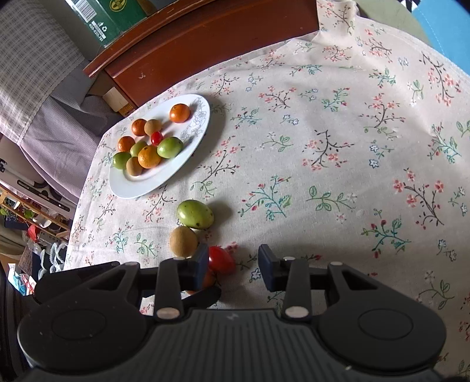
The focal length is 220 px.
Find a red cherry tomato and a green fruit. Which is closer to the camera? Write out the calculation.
Red cherry tomato: at (221, 261), depth ≈ 17.8 cm
Green fruit: at (193, 214), depth ≈ 20.6 cm
Depths: 17.8 < 20.6
Closer to the camera: red cherry tomato
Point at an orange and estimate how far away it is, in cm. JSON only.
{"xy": [149, 158], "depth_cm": 28.5}
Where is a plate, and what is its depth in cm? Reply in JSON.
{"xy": [126, 186], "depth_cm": 30.4}
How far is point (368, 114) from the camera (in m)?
0.20
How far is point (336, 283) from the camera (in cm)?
7.1
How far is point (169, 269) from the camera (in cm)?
8.6
